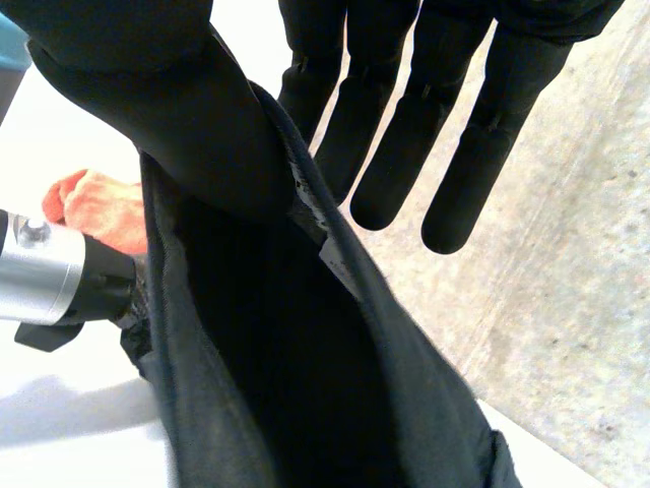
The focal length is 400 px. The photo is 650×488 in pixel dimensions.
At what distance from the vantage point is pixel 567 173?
62.6 cm

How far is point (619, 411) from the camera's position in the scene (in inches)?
22.58

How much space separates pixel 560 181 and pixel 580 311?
0.671 feet

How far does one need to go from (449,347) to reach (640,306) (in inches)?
11.47

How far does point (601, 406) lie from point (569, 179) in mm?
344

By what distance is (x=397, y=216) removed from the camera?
79.6 centimetres

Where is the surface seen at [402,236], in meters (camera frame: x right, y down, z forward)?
(0.160, -0.008, 0.790)

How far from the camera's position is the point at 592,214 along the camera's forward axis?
0.603m

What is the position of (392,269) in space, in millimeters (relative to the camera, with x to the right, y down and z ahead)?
(142, 58, 800)

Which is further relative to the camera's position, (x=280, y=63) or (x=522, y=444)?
(x=280, y=63)

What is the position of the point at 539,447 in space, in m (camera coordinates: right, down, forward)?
(0.337, 0.320, 0.612)

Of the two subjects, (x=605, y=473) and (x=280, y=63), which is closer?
(x=605, y=473)

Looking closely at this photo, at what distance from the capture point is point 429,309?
0.751m

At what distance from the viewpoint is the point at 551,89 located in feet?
2.107

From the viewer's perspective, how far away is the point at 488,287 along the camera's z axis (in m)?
0.689

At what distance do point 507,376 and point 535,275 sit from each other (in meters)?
0.177

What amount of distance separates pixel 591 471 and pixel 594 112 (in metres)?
0.540

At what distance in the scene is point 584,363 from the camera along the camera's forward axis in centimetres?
60.1

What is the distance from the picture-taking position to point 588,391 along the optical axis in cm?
59.6

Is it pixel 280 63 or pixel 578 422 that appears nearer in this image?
pixel 578 422

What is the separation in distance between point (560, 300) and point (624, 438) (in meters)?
0.207
